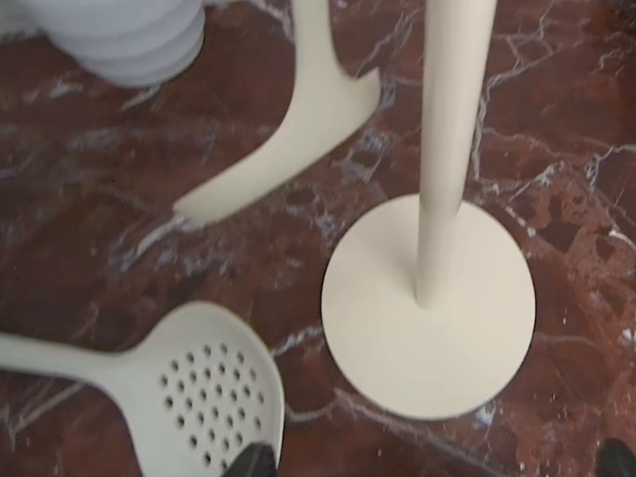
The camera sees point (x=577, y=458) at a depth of 0.305 meters.
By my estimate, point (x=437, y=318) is 0.343 meters from the camera.
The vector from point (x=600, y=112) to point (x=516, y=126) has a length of 0.074 meters.
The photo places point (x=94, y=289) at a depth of 0.386 meters.
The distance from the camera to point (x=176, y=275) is 0.382 meters.
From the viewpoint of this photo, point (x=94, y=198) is 0.411 meters away.
